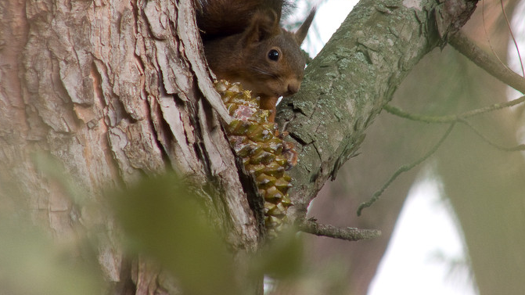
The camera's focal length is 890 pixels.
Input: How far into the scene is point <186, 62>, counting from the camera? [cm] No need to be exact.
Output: 48 centimeters
